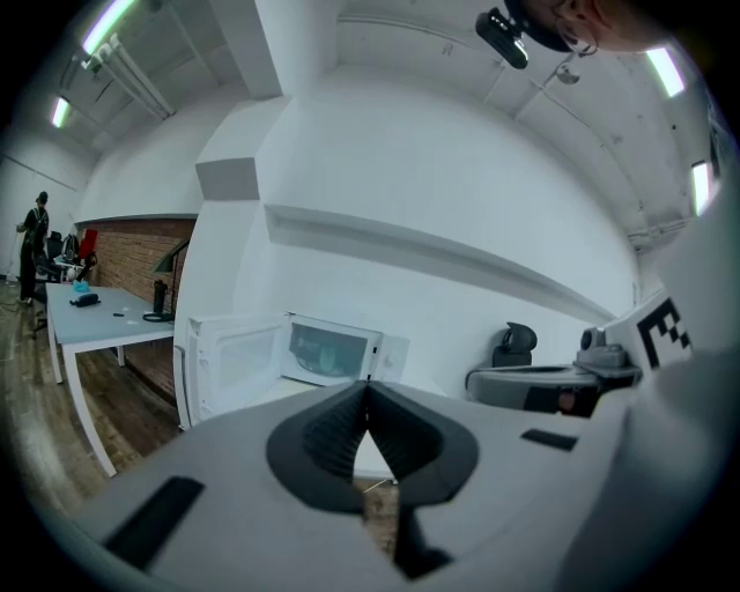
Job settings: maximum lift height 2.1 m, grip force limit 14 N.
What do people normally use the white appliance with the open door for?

It is a microwave, normally used for heating food and drinks.

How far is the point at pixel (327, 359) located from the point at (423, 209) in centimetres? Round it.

78 cm.

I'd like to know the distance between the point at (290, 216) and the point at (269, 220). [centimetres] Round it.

11 cm.

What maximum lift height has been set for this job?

2.1 m

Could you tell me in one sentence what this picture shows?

A fisheye view over a gripper with dark ridged fingers shows a white-walled room with an open white microwave, a table to the left and a person standing in the background.

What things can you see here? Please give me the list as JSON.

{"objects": ["gripper with dark fingers", "microwave", "table", "desk lamp", "person in dark clothes", "brick wall section", "ceiling lights", "black and white marker", "wooden floor"]}

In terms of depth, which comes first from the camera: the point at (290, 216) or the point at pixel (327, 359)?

The point at pixel (327, 359).

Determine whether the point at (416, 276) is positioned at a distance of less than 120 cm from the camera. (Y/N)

Y.

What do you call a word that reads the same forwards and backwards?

A palindrome

